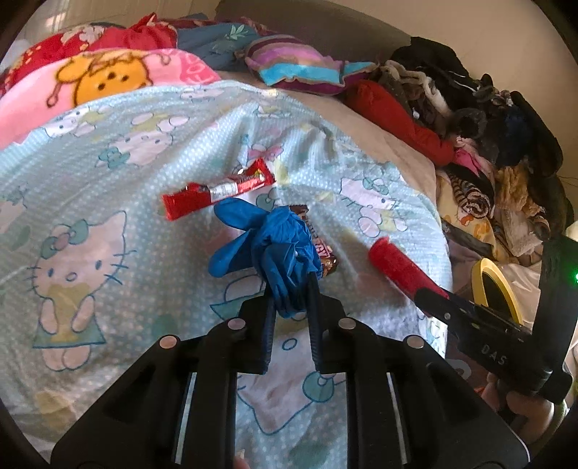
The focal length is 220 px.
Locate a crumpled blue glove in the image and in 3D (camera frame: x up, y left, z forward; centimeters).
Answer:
(269,245), at (-0.9, 1.0, 11.8)

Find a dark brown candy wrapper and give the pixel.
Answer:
[323, 253]

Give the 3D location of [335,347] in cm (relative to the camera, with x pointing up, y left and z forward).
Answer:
(-4.0, -1.6, 6.7)

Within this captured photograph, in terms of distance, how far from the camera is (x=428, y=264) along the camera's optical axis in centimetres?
25.7

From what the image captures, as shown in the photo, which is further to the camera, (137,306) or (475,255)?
(475,255)

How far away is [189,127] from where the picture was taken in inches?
9.97

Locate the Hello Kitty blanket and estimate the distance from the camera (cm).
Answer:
[108,173], 16.6 cm

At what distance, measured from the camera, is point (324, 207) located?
24.9 cm

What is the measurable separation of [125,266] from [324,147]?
0.32m

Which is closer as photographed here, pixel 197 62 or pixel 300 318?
pixel 300 318

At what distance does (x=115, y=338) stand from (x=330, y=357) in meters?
0.13

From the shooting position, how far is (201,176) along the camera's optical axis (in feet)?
0.68

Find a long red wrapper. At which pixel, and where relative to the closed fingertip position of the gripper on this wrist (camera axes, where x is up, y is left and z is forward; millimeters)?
[217,191], offset (66, 58, 42)

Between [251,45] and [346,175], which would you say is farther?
[251,45]

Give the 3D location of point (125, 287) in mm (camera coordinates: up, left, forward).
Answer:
(-39, 111, 118)

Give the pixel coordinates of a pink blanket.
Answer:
(90,87)

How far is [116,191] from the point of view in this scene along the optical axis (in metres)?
0.16

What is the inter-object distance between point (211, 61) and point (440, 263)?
81.2 cm

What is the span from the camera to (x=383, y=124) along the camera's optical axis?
70.0 cm

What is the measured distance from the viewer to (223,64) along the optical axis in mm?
575

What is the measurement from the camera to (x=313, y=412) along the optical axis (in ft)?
0.35

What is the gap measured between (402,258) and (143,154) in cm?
29.4
